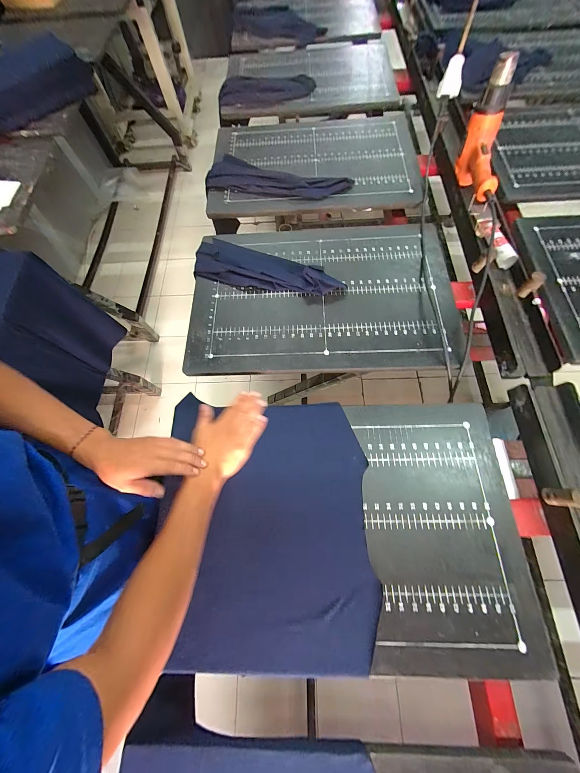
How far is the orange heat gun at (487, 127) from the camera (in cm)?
57.7
